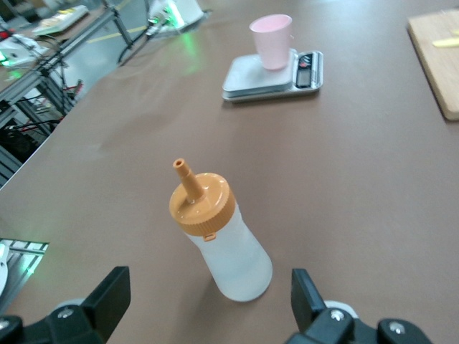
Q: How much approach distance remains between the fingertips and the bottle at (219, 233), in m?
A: In the gripper's forward direction, the gap from the tips to the bottle at (219, 233) measures 0.062 m.
